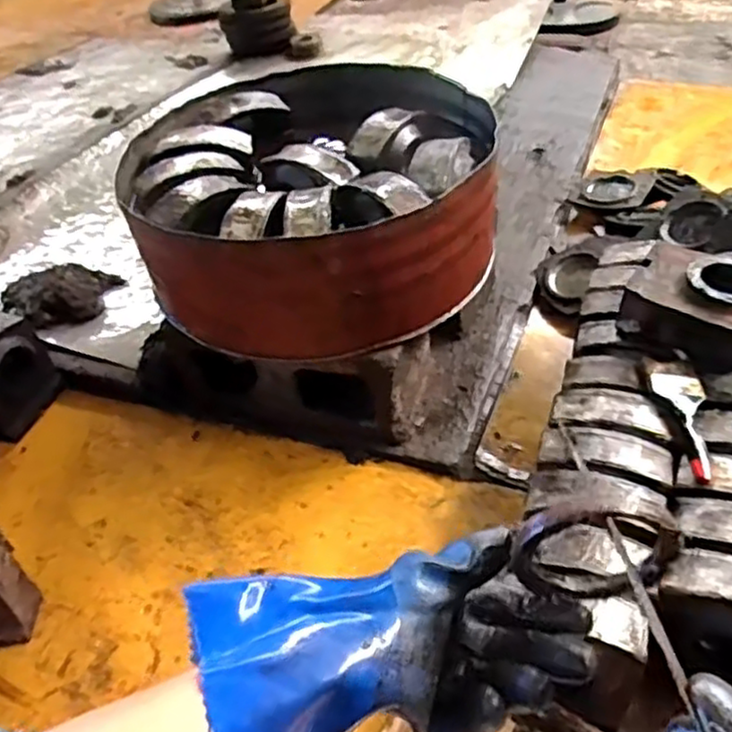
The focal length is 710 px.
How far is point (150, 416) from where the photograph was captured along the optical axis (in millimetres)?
1256

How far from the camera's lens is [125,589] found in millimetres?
1012

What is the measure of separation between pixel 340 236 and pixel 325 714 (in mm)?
598

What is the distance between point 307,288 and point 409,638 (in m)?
0.565

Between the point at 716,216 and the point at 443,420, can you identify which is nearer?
the point at 443,420

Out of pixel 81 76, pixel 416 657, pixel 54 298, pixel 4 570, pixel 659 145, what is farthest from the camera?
pixel 81 76

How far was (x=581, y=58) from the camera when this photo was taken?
200.4 centimetres

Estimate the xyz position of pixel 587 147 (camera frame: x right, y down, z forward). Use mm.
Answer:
(531, -524, 1704)

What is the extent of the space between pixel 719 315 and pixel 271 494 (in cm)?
67.5

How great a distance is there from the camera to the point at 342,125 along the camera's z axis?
1175 millimetres

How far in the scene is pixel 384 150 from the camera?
1.042 metres

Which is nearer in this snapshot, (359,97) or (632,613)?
(632,613)

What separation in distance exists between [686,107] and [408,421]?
1273 mm

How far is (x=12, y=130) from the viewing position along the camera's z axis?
220.1 centimetres

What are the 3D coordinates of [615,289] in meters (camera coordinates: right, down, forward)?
(0.374, -0.114, 1.063)

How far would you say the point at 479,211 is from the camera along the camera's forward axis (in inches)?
38.16

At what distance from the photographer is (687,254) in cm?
99.0

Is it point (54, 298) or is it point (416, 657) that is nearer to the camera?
point (416, 657)

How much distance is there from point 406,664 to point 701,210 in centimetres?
114.2

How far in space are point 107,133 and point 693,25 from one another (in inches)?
71.70

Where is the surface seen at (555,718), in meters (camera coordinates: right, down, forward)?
(0.206, 0.381, 0.771)

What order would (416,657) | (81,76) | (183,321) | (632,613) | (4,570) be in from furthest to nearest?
(81,76)
(183,321)
(4,570)
(632,613)
(416,657)

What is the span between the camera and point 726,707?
0.974ft
